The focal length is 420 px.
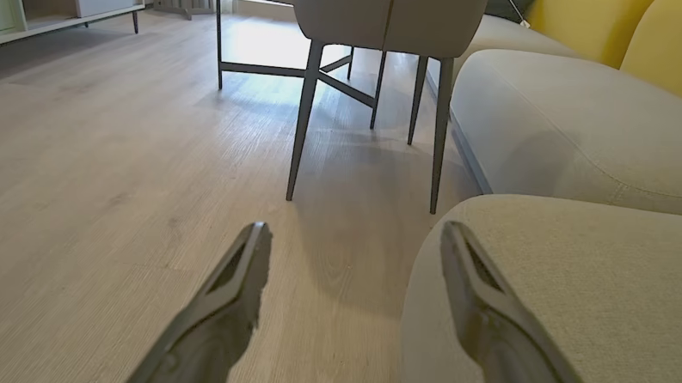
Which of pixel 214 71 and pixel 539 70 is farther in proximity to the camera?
pixel 214 71

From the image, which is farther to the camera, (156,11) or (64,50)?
(156,11)

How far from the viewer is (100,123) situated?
1458 millimetres

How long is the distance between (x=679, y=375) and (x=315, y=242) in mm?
749

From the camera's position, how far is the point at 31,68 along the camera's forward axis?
6.259 feet

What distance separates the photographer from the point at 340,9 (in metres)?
0.891

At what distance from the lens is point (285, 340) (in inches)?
29.08

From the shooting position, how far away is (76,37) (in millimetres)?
2478

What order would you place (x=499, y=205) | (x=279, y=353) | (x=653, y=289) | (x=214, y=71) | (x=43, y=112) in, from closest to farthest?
(x=653, y=289), (x=499, y=205), (x=279, y=353), (x=43, y=112), (x=214, y=71)

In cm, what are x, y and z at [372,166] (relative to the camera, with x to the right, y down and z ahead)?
(10.2, -8.1, 134.2)

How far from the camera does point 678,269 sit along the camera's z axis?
0.388 meters

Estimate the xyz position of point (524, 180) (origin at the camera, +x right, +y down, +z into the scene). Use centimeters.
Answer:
(39.0, -2.3, 89.3)

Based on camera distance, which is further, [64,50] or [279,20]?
[279,20]

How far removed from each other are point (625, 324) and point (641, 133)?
0.612 meters

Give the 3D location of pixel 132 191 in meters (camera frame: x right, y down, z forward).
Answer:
(-0.530, 0.000, 1.098)

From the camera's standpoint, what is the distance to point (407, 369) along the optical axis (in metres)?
0.540

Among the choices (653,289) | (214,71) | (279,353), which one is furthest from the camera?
(214,71)

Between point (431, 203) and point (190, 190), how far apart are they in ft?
2.099

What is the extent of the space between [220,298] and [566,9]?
245.7cm

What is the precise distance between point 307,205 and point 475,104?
24.43 inches

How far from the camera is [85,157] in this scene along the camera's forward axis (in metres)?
1.241

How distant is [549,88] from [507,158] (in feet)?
0.713

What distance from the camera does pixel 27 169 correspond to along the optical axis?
115.2 cm
